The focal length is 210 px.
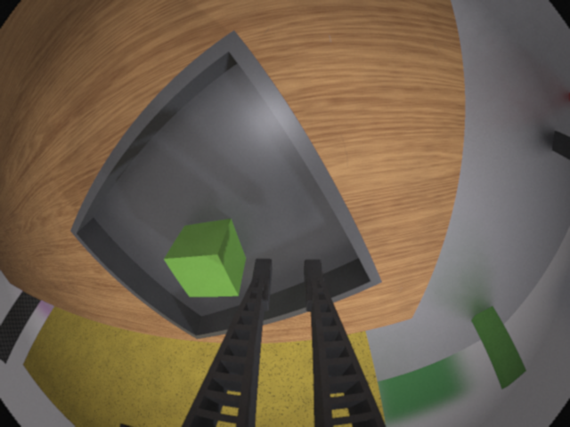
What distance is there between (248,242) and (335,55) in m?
0.118

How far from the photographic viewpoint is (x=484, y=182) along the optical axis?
81.8 cm

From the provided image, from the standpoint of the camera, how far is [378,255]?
0.472 ft

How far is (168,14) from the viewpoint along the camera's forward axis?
62 millimetres

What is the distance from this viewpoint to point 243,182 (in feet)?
0.366

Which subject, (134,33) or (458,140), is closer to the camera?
(134,33)

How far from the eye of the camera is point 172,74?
82mm

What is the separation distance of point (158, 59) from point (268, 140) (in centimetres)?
7.7

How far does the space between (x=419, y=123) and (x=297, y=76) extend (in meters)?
0.071

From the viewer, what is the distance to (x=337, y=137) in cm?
10.1

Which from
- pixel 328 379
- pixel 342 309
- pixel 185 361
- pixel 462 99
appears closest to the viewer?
pixel 328 379

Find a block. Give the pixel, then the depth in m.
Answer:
(207, 259), 0.098 m

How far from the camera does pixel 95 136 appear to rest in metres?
0.094

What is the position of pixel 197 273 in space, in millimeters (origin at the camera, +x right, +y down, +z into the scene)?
(-47, 32, 104)

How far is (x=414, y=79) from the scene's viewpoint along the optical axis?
0.268ft

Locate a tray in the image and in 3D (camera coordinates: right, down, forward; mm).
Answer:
[219,179], at (-36, -19, 110)

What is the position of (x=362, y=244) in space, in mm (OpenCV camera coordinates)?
(40, 16, 104)

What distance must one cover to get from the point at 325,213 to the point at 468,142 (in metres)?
1.110
